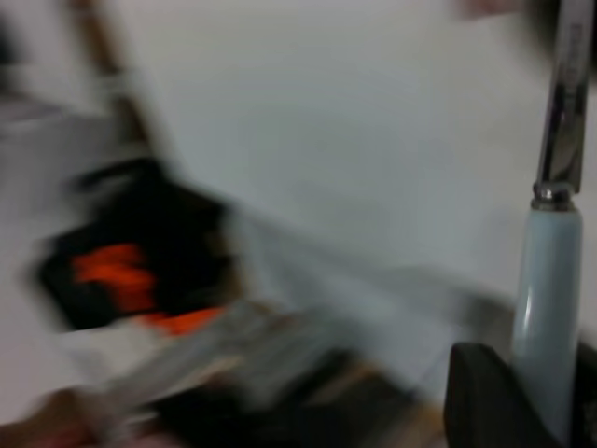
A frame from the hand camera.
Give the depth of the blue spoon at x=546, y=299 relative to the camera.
115 millimetres
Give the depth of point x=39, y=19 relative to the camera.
1145 millimetres
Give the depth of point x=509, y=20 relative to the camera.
351 millimetres
